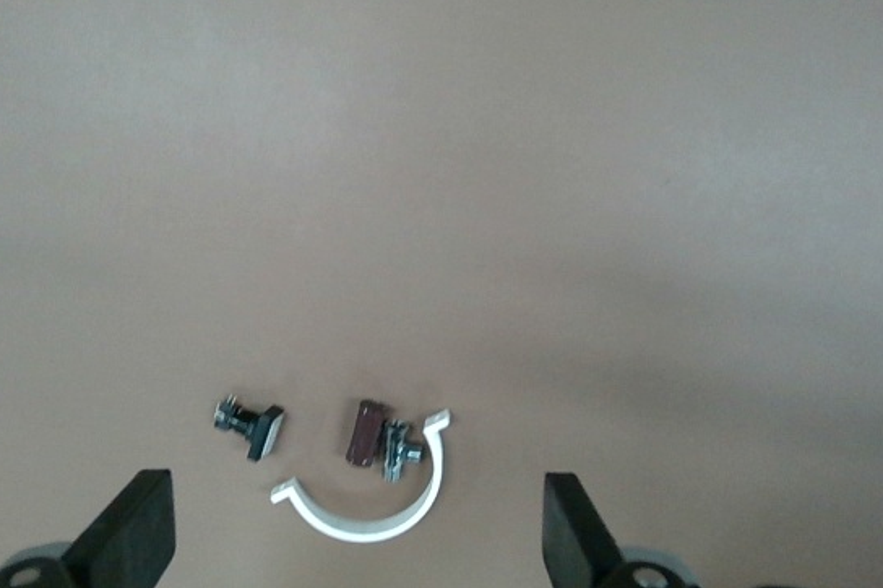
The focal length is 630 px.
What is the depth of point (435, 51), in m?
0.577
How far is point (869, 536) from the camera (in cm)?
63.3
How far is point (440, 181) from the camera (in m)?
0.596
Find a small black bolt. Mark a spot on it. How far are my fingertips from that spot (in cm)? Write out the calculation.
Where the fingertips would meet: at (358, 508), depth ≈ 16.4 cm
Small black bolt: at (249, 423), depth ≈ 62.4 cm
Forward = object depth − fingertip depth = 62.4 − 16.4 = 46.0 cm
Right of the fingertips ≈ -13.7 cm
Down from the fingertips ≈ 9.0 cm
Distance = √(forward² + right² + down²) = √(46.0² + (-13.7)² + 9.0²) = 48.8 cm
